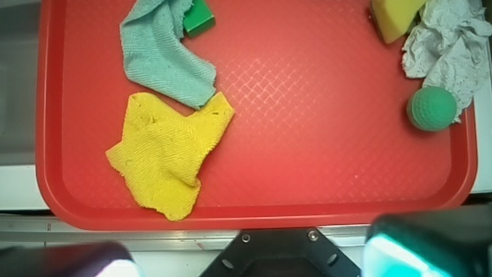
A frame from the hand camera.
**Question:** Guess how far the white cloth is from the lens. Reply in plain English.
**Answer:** The depth is 274 mm.

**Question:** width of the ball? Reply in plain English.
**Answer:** Approximately 42 mm.

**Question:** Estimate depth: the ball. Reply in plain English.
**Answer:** Its depth is about 263 mm.

